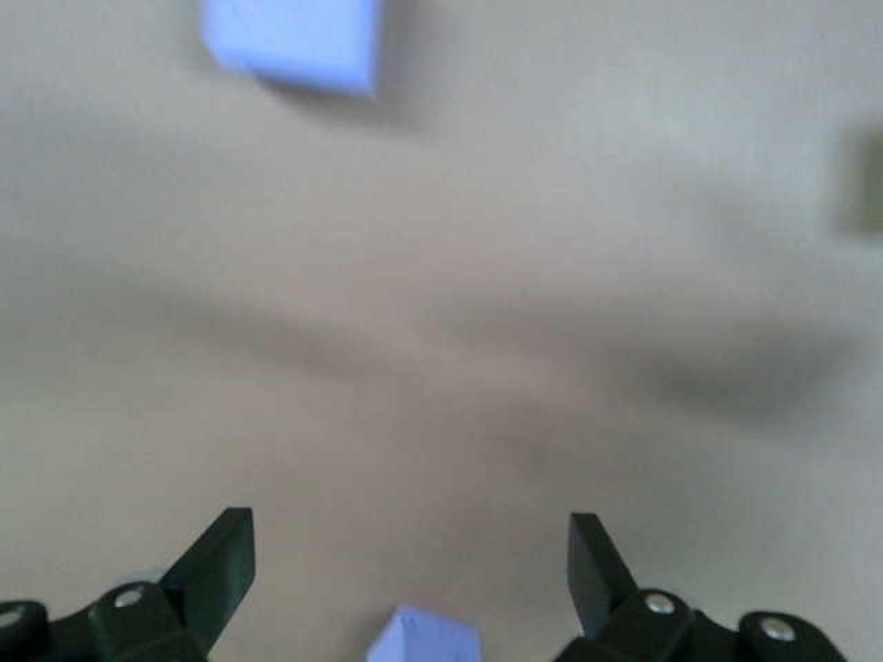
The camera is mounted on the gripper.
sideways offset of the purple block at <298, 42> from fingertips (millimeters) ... left by 46
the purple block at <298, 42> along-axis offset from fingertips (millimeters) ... 52
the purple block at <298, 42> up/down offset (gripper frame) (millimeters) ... up by 170
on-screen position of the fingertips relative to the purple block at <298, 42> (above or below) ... below
